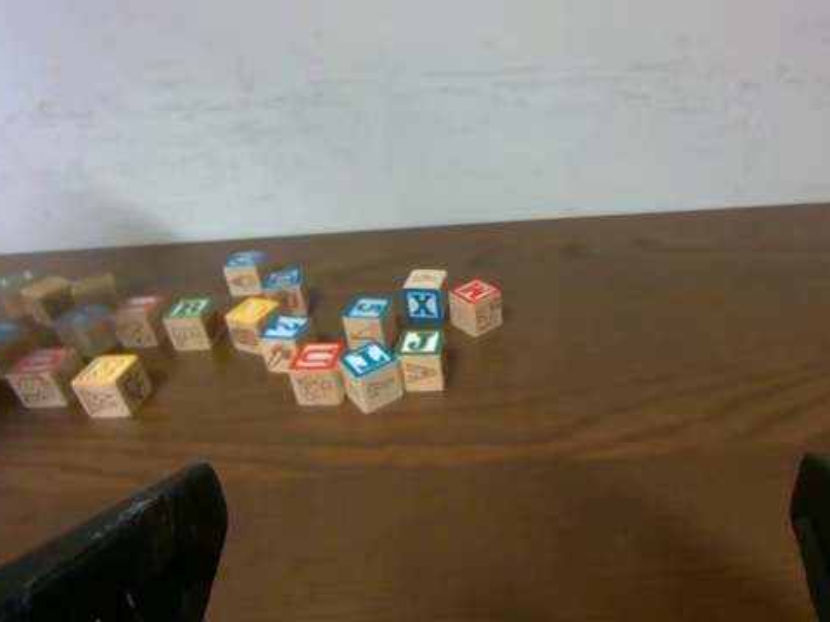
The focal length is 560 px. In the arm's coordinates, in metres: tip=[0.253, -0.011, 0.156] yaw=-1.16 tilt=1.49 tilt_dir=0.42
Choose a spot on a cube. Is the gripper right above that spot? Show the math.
Cube: pixel (113, 387)
Going straight down, the gripper lands: below the image
Gap right in the image ≈ -0.260 m
Gap up in the image ≈ 0.220 m
Image right, in the arm's axes = (cos(yaw), sin(yaw)) = (cos(-1.16), sin(-1.16)) = (0.399, -0.917)
Image up, in the arm's axes = (-sin(yaw), cos(yaw)) = (0.917, 0.399)
Move = gap right × image right + gap up × image up = -0.260 × (0.399, -0.917) + 0.220 × (0.917, 0.399) = (0.098, 0.326) m
New position = tip + move = (0.253, -0.011) + (0.098, 0.326) = (0.351, 0.315) m
Distance to move = √(0.098² + 0.326²) = 0.340 m
Lined up (within 0.02 m)? 0.340 ≥ 0.02, so no
